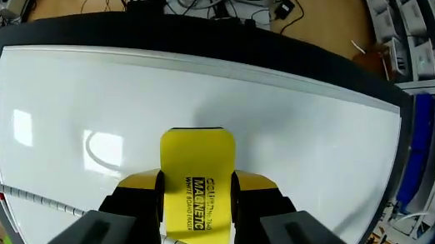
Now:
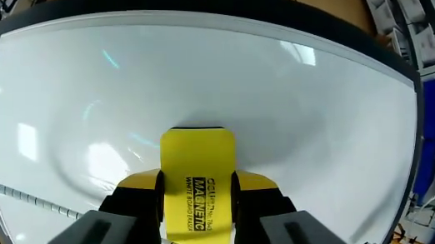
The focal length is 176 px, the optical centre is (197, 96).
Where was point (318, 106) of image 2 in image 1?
[297, 142]
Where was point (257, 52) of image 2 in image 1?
[249, 98]
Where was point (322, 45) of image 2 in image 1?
[312, 86]
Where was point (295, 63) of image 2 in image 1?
[282, 106]
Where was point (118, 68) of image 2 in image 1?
[127, 107]
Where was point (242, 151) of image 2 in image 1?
hidden
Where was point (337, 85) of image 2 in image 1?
[318, 123]
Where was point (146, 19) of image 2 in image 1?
[150, 60]
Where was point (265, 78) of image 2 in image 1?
[253, 121]
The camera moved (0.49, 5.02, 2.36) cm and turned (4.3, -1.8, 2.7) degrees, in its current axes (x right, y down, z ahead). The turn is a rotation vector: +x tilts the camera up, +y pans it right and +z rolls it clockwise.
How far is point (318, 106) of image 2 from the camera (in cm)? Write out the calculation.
Same point in image 1: (297, 142)
Lens distortion: too large to triangulate
Depth by eye: about 14.0 cm
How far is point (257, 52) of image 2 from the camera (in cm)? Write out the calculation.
Same point in image 1: (249, 98)
Lens distortion: small
With the camera's turn undone = (249, 98) rotated by (-4.3, 1.8, -2.7) degrees = (256, 109)
Parallax in y = 109 - 52 = 57 px
Pixels from centre = 109 - 96 = 13 px
Depth = (focal length * move down - pixels from centre * move ahead) / parallax = (176 * 5.02 - 13 * 2.36) / 57 = (883.52 - 30.68) / 57 = 852.84 / 57 = 15.0 cm
